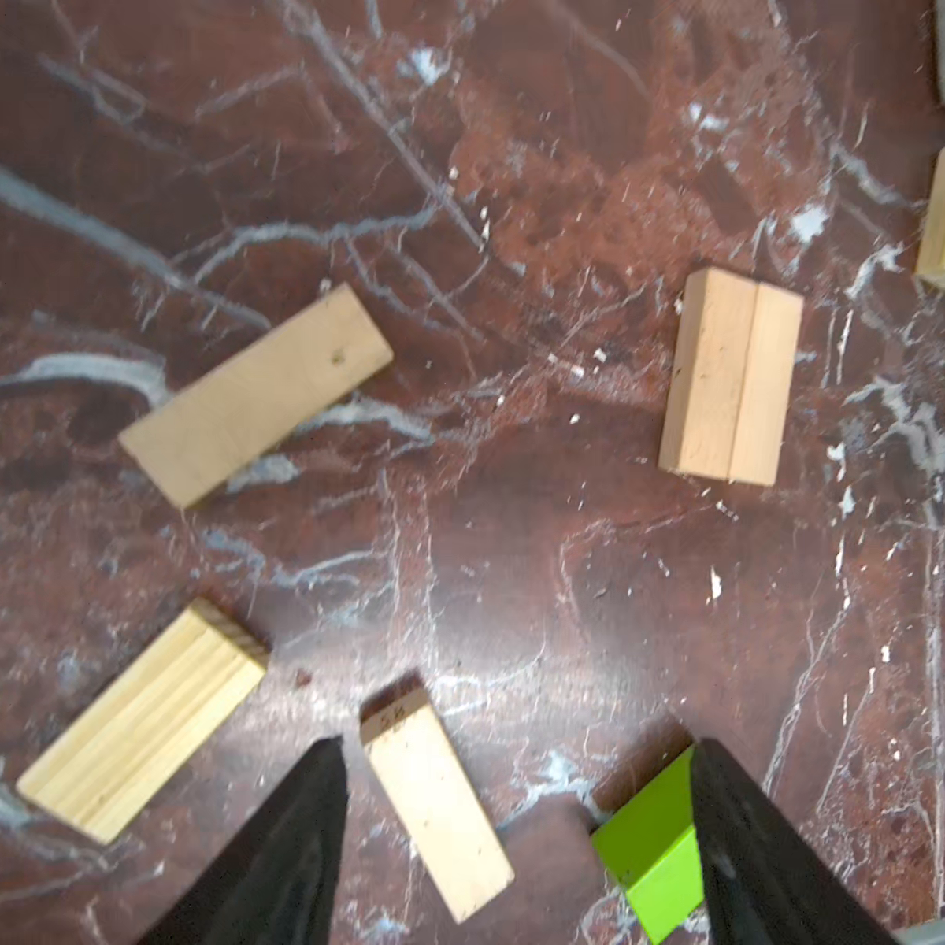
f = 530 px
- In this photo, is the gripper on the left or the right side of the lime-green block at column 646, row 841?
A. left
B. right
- A.
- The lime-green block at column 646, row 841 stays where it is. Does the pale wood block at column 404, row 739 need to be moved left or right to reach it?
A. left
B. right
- B.
